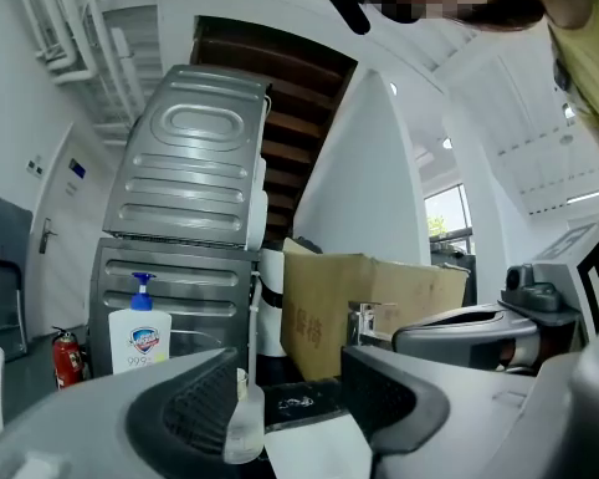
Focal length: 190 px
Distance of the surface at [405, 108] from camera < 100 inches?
Yep.
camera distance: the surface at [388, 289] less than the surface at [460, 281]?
Yep.
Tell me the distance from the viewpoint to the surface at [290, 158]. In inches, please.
It's 67.6 inches away.
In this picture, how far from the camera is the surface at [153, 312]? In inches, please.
8.5 inches from the camera.
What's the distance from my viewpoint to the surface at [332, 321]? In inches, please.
About 18.0 inches.
